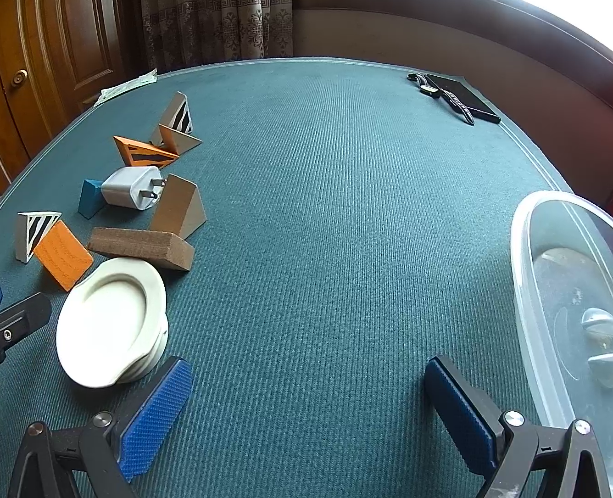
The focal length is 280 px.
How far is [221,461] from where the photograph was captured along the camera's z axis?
82 millimetres

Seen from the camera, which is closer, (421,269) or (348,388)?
(348,388)

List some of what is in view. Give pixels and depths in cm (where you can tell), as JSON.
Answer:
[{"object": "clear tub", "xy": [532, 249]}, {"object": "white dish", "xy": [113, 322], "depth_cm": 10.2}]

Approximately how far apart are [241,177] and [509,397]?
0.210 metres

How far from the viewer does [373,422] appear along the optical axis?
0.304 ft

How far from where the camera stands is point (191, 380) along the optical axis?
103 millimetres

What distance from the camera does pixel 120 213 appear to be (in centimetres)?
17.6

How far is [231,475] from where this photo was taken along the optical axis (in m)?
0.078

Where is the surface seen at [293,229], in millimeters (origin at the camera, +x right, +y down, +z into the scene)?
(-7, -11, 159)

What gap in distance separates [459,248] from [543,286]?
0.218 feet

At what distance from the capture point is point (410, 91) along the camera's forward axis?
0.341m

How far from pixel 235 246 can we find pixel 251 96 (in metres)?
0.248

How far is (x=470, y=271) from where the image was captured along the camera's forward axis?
0.139 meters

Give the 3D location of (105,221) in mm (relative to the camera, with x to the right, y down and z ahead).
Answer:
(-150, -25, 172)

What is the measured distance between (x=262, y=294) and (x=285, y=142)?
0.473ft

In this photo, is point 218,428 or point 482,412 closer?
point 482,412

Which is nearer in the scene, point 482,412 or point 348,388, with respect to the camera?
point 482,412

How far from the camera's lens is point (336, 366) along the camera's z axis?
0.109 m
